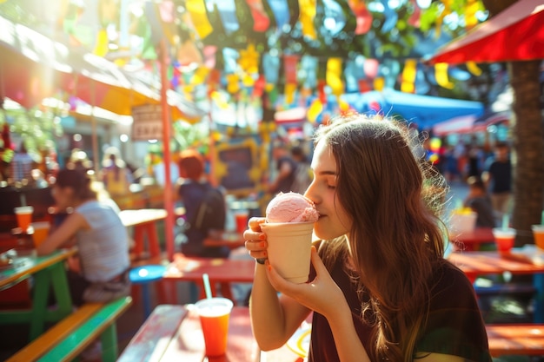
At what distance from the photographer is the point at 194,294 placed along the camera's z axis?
434cm

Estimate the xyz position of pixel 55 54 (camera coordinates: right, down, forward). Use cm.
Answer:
(-186, -109, 339)

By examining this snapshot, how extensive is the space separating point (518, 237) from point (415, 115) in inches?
173

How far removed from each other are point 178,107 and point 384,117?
4518 millimetres

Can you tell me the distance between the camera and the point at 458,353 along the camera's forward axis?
111 cm

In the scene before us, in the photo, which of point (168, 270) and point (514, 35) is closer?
point (514, 35)

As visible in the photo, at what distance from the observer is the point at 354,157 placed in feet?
4.14

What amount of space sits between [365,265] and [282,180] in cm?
557

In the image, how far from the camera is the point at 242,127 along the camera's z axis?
1394 centimetres

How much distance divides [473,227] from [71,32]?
4483 mm

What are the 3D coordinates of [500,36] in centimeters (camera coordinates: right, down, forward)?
(159, -100, 275)

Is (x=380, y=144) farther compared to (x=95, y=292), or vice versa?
(x=95, y=292)

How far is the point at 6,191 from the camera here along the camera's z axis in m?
3.20

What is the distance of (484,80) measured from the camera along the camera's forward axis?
1407cm

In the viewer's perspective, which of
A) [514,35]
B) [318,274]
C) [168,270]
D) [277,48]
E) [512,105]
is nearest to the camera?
[318,274]

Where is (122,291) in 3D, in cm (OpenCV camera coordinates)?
(-131, 97, 346)

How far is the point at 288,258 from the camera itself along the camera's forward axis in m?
1.22

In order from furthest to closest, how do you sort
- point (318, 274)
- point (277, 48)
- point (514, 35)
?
1. point (277, 48)
2. point (514, 35)
3. point (318, 274)

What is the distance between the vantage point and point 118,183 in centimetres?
760

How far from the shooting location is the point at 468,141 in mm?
27688

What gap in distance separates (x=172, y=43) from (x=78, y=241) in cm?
215

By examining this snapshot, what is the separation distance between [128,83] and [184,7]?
1042 millimetres

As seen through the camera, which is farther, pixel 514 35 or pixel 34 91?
pixel 34 91
